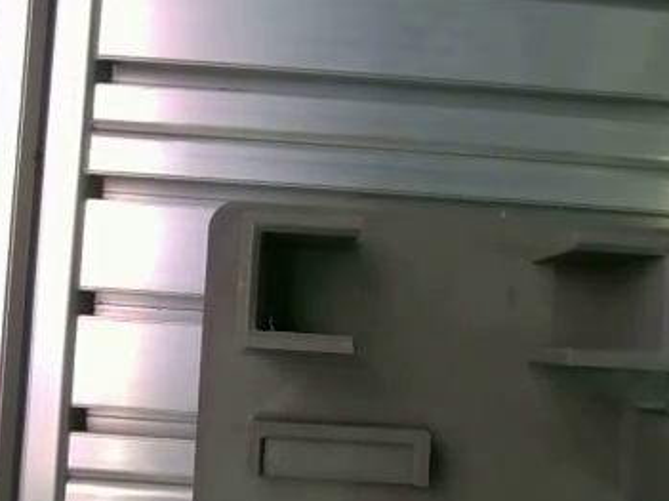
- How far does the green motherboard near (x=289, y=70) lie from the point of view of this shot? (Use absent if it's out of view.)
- absent
- Could you tell me how far apart the spot at pixel (x=429, y=18) and the slatted metal table near (x=462, y=33) really are? (Use absent if it's out of view.)
- about 0.5 inches
- camera to the grey fixture plate near (x=517, y=490) distance pls
(Use absent if it's out of view.)
- about 9.7 inches
